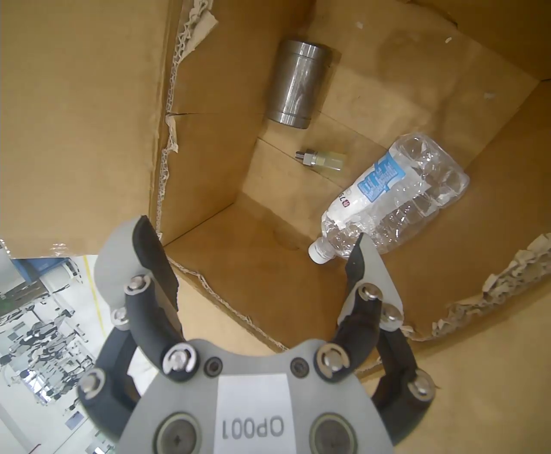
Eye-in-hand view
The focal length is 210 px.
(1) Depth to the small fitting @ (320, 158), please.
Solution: 24.3 cm
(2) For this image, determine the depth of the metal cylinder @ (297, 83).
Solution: 19.2 cm
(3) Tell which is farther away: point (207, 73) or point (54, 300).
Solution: Point (54, 300)
